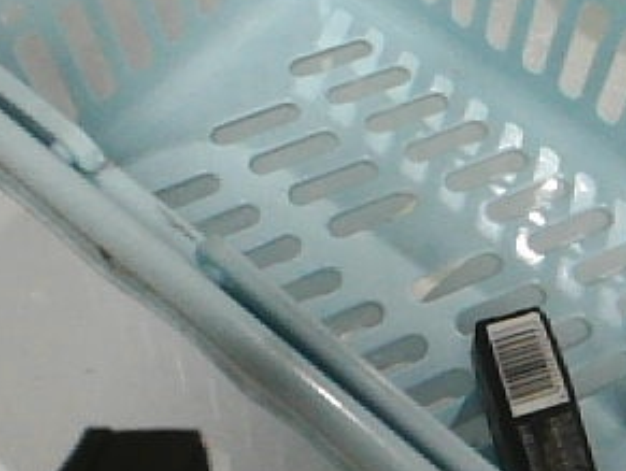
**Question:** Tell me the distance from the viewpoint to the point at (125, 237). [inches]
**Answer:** The camera is 9 inches from the point at (125, 237).

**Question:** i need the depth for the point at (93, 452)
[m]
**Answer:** Looks like 0.11 meters.

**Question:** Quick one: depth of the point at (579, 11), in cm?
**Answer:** Looks like 39 centimeters.

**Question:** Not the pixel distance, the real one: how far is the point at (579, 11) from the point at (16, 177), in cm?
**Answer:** It's about 23 centimeters.

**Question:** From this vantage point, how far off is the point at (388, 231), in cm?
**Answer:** It's 42 centimeters away.

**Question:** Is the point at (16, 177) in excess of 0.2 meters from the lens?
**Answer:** Yes

